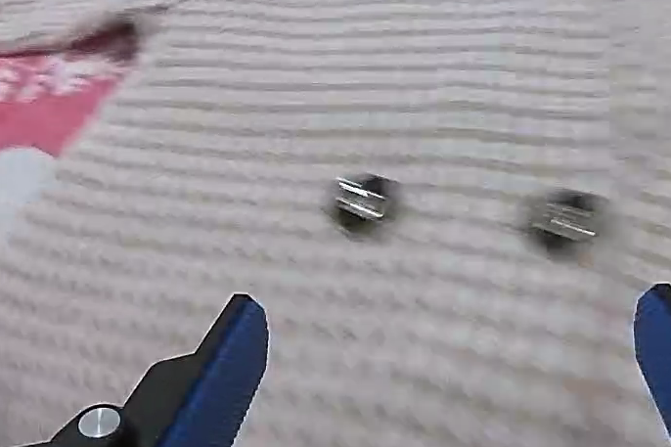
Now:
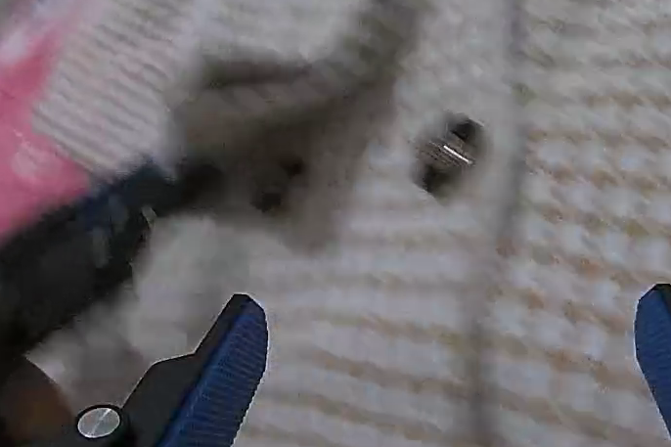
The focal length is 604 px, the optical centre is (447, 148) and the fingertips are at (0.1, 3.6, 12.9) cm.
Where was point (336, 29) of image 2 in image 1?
[449, 78]
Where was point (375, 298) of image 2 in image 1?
[476, 332]
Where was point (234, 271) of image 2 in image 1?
[287, 271]
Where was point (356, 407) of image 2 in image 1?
[451, 431]
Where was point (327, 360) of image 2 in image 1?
[413, 381]
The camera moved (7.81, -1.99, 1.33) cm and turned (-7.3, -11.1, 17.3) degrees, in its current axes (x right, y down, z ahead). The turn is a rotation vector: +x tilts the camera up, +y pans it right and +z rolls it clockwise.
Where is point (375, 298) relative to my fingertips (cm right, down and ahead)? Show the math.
In image 1: (476, 332)
Lens distortion: small
With the camera's turn undone = (476, 332) rotated by (7.3, 11.1, -17.3) degrees = (635, 222)
Shift in x = 635 - 375 = 260 px
Pixels from centre = 635 - 447 = 188 px
Depth = (focal length * move right - pixels from centre * move ahead) / shift = (604 * 7.81 - 188 * 1.33) / 260 = (4717.24 - 250.04) / 260 = 4467.2 / 260 = 17.2 cm
Right of the camera = (x - centre x) * depth / focal length = (375 - 447) * 17.2 / 604 = -2.1 cm
Down from the camera = (y - centre y) * depth / focal length = (298 - 148) * 17.2 / 604 = 4.3 cm
Offset = (right, down, depth) - fingertips = (-2.1, 4.3, 17.2) - (0.1, 3.6, 12.9) = (-2.2, 0.7, 4.3) cm
Between the fingers? no
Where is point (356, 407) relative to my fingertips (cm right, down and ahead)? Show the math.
In image 1: (451, 431)
Lens distortion: large, but it has little effect on this depth
With the camera's turn undone = (451, 431) rotated by (7.3, 11.1, -17.3) degrees = (637, 319)
Shift in x = 637 - 356 = 281 px
Pixels from centre = 637 - 447 = 190 px
Depth = (focal length * move right - pixels from centre * move ahead) / shift = (604 * 7.81 - 190 * 1.33) / 281 = (4717.24 - 252.7) / 281 = 4464.54 / 281 = 15.9 cm
Right of the camera ≈ -2.6 cm
Down from the camera ≈ 7.3 cm
Offset = (right, down, depth) - fingertips = (-2.6, 7.3, 15.9) - (0.1, 3.6, 12.9) = (-2.7, 3.7, 3.0) cm
Between the fingers? no
